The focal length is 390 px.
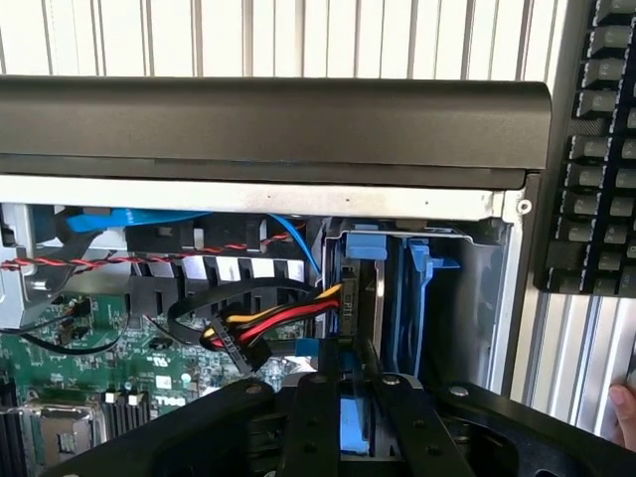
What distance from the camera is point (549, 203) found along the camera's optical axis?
287mm

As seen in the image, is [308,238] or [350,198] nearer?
[350,198]

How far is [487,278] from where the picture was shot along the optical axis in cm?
17.3

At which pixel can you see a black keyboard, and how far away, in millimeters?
[596,149], 256 millimeters

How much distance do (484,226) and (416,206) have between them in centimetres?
3.9

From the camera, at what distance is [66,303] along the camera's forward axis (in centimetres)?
33.1

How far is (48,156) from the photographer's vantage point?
14.7cm

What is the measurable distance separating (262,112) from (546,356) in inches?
12.51

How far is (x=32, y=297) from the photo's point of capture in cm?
24.6

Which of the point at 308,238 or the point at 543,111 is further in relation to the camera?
the point at 308,238

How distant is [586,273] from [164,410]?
14.19 inches

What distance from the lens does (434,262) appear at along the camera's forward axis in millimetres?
186

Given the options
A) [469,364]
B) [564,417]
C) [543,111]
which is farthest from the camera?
[564,417]

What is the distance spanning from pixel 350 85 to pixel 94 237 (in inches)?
6.31

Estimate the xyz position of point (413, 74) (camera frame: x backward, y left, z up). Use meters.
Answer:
(-0.294, -0.073, 0.127)

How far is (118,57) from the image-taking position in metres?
0.308

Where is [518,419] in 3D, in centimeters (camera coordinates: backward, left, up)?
(-8.9, -4.6, -4.1)

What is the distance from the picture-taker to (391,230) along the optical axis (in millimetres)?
158
